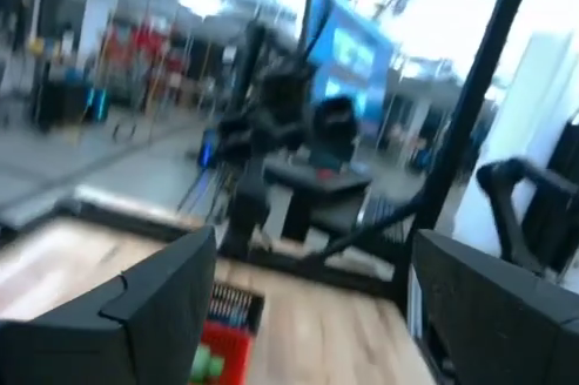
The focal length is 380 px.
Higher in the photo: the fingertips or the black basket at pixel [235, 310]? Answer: the fingertips
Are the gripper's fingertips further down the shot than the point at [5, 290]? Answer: no
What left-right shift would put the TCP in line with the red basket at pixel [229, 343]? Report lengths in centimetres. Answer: left: 7.0 cm
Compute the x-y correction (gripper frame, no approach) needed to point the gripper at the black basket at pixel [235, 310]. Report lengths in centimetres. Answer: left: 7.4 cm; down: 28.9 cm
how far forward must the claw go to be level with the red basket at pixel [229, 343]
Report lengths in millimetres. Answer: approx. 243 mm
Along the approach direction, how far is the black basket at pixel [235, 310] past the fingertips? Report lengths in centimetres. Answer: approx. 32.4 cm
